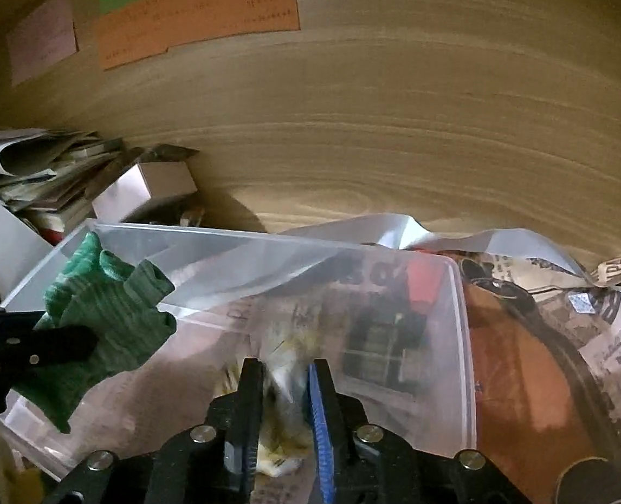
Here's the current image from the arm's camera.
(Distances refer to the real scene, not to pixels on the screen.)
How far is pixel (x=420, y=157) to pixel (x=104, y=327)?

24.6 centimetres

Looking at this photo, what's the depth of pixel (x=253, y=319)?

23.5 centimetres

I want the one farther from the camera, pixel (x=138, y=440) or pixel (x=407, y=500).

pixel (x=138, y=440)

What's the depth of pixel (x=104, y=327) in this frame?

14.3 centimetres

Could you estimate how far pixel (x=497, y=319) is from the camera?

23.5 centimetres

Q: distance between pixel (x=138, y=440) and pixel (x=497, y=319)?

27.2 centimetres

